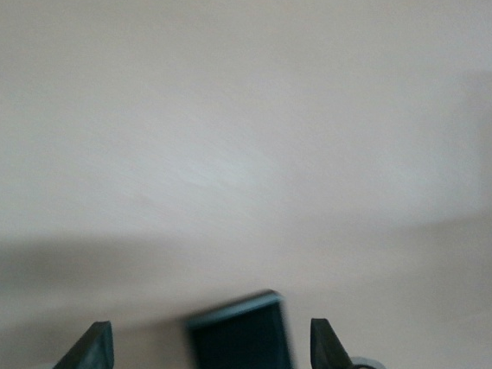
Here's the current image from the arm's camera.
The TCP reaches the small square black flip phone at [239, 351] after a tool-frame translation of 0.6 inches to the right, 2.1 inches down and 2.9 inches forward.
